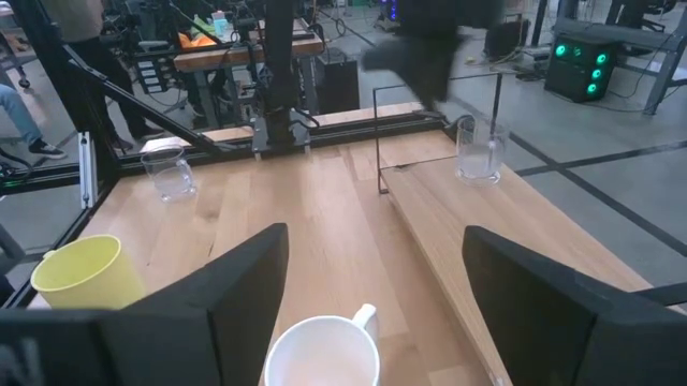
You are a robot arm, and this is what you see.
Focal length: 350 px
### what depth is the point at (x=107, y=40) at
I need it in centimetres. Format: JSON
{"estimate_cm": 162.0}

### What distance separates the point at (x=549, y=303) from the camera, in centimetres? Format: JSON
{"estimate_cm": 7.0}

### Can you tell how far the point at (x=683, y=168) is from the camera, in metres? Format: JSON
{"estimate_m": 2.032}

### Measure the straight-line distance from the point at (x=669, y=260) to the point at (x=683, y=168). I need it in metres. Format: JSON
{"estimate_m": 0.956}

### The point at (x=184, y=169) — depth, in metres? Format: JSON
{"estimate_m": 0.626}

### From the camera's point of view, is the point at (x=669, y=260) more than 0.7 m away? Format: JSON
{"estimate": true}

